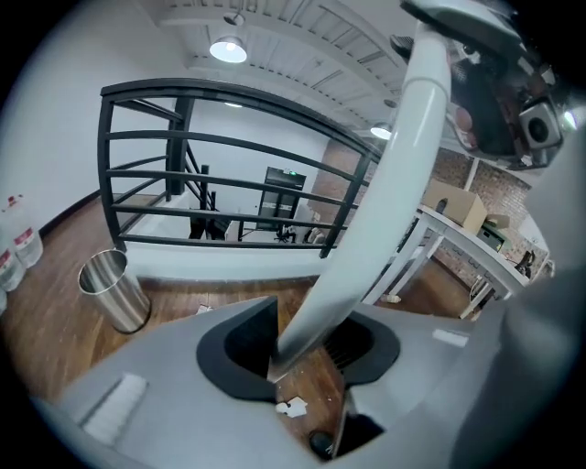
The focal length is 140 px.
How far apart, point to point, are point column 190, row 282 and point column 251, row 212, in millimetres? 5107 millimetres
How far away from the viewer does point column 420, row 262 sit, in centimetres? 82.0 centimetres
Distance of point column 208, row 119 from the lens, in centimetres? 323.9 centimetres
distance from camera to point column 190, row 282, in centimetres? 65.4 centimetres
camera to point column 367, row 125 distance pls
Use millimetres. 3666 millimetres
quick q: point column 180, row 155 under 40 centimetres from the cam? No
